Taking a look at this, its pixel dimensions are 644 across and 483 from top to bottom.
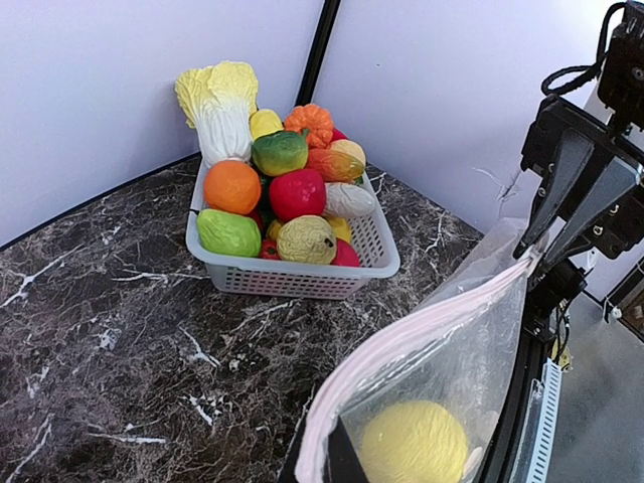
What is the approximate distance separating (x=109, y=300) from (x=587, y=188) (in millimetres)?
500

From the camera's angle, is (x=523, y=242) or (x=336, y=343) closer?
(x=523, y=242)

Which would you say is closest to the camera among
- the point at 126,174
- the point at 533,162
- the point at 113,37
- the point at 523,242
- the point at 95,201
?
the point at 523,242

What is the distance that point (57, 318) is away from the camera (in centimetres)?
34.6

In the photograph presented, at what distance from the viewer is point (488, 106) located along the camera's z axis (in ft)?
2.224

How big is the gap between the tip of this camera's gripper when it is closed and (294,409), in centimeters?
30.2

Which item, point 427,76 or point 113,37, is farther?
point 427,76

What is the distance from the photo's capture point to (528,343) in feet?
1.725

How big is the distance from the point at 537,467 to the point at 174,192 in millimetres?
737

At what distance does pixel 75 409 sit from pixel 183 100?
0.457 m

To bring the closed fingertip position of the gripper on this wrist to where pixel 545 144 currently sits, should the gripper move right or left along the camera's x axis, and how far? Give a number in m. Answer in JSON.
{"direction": "right", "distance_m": 0.143}

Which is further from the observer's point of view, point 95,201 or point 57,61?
point 95,201

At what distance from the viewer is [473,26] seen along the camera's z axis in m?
0.610

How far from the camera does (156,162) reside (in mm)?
620

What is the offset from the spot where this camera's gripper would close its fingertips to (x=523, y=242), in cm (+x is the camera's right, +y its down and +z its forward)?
(10.0, -5.4, 5.5)

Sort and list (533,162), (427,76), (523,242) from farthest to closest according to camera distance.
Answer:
(427,76) > (533,162) > (523,242)

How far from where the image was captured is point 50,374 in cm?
29.4

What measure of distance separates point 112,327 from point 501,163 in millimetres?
831

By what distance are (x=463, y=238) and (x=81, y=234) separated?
0.734m

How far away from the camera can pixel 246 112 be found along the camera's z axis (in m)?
0.484

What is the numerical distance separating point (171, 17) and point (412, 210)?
612 millimetres

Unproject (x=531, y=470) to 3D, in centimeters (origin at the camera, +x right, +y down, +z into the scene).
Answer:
(30.7, 32.0, 34.4)

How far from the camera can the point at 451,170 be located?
804mm

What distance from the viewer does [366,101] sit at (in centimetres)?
84.9

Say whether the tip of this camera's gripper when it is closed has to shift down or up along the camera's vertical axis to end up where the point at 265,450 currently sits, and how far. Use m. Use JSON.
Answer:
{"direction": "down", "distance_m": 0.165}

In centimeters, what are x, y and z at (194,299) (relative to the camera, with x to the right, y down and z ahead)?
(-15.6, 7.4, 43.3)

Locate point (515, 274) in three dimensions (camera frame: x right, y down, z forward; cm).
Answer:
(9.1, 1.4, 13.7)
